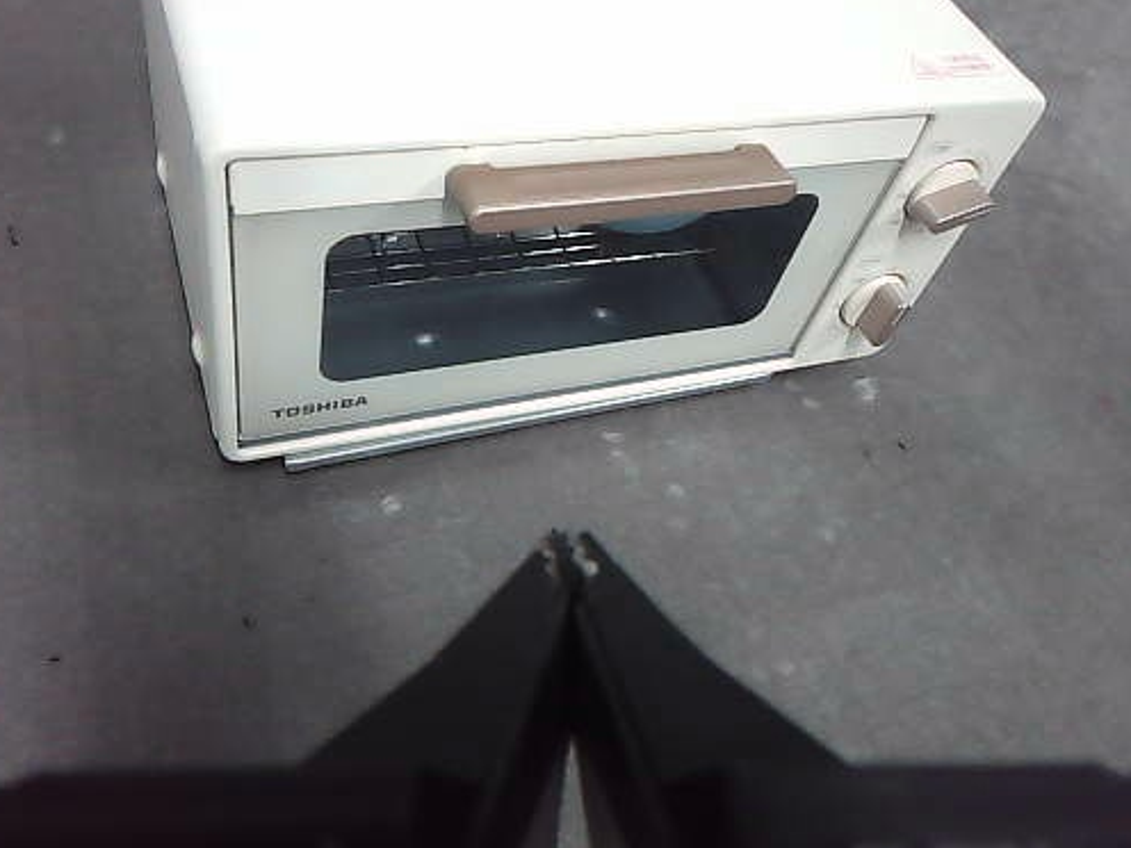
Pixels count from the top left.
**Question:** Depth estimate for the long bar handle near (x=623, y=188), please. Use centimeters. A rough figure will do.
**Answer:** 38 centimeters

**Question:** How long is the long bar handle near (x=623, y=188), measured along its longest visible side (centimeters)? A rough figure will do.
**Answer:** 14 centimeters

